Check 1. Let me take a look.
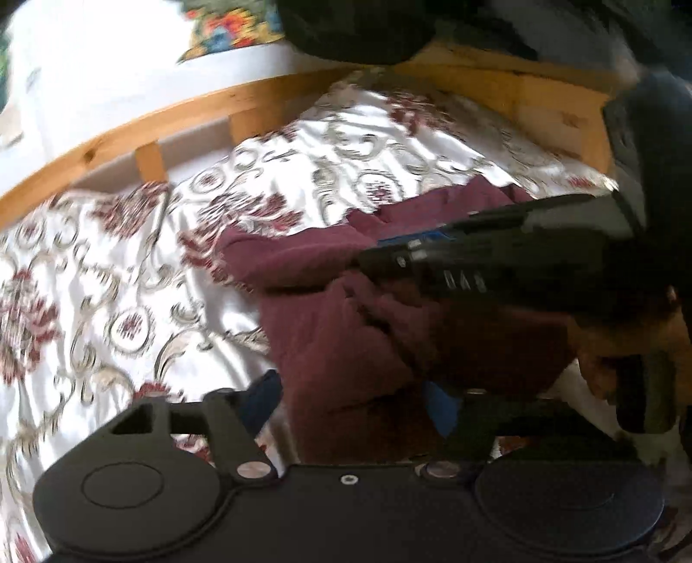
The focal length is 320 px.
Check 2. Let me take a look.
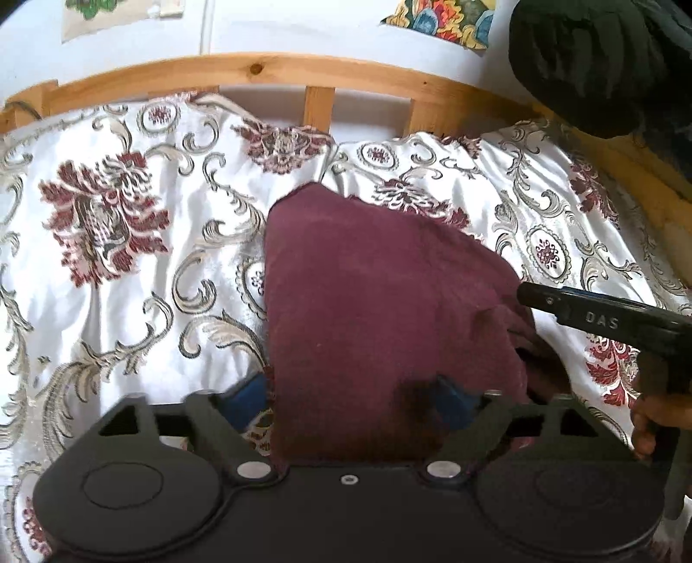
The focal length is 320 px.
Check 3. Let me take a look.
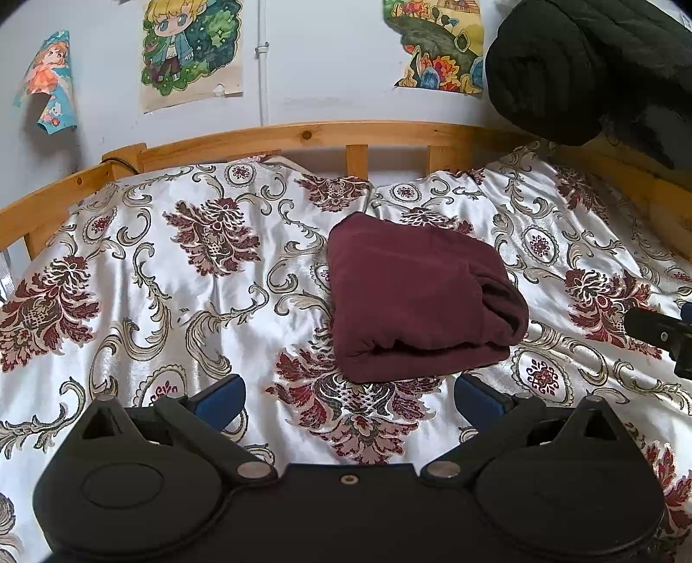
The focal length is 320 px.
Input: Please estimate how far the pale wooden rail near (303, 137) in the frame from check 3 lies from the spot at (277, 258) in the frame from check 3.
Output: Around 31.7 cm, point to point.
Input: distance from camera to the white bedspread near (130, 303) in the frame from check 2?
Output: About 22.6 cm.
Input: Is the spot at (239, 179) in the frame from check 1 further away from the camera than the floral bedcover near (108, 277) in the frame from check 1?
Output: yes
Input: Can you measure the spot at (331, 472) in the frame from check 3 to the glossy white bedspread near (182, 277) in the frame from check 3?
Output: About 37.8 cm.
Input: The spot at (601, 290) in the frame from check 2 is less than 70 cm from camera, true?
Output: yes
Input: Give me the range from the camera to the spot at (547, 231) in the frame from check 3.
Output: It's 47.6 cm away.
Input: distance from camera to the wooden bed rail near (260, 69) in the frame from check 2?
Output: It's roughly 39.3 cm from the lens.
